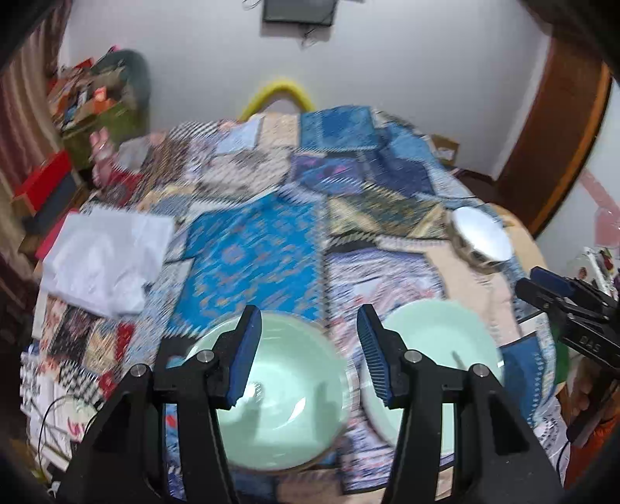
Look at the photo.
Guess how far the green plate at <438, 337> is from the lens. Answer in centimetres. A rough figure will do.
~25 centimetres
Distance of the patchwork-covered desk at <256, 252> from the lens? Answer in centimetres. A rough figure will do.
~33 centimetres
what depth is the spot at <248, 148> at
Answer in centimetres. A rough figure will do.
~61 centimetres
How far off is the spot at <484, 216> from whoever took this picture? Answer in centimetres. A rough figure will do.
~40 centimetres
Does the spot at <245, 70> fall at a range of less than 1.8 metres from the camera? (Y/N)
Y
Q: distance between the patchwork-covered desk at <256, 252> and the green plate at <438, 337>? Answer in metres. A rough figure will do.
~0.27 metres
